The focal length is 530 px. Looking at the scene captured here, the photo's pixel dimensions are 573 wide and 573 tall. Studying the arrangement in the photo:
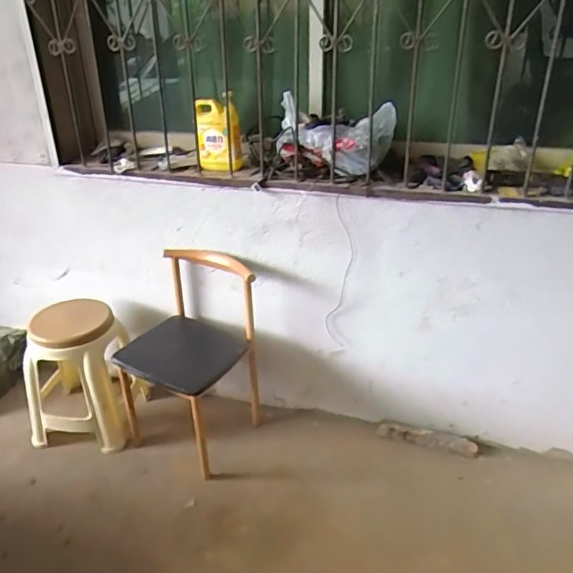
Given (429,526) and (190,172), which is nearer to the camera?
(429,526)

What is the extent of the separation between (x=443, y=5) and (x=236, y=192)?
780 mm

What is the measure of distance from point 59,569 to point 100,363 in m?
0.608

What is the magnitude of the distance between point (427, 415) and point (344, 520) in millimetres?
483

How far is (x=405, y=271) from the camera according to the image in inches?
64.85

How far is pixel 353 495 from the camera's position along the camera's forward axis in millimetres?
1666

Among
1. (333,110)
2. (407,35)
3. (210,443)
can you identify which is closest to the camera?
(407,35)

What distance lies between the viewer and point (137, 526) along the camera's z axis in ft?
5.256

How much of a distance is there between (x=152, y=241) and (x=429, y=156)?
989 mm

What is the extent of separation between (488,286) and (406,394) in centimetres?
50.1

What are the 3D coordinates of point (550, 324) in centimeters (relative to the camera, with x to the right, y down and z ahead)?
(79.1, 11.4, 158.0)

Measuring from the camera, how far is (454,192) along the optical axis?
1.508 metres

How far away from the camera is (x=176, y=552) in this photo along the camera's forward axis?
5.069 ft

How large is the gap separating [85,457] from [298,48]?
1.551 m

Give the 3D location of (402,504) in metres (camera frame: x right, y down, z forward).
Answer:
(0.357, 0.673, 1.625)

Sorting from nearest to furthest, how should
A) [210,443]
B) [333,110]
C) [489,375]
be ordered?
[333,110] → [489,375] → [210,443]

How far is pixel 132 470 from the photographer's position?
1.786 meters

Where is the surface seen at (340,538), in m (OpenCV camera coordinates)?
(0.158, 0.737, 1.544)

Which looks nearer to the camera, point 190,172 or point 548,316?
point 548,316

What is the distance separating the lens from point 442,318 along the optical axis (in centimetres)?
167.5

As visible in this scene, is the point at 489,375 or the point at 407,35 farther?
the point at 489,375

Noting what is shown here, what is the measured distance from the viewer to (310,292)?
178.5 cm

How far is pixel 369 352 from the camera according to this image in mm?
1825
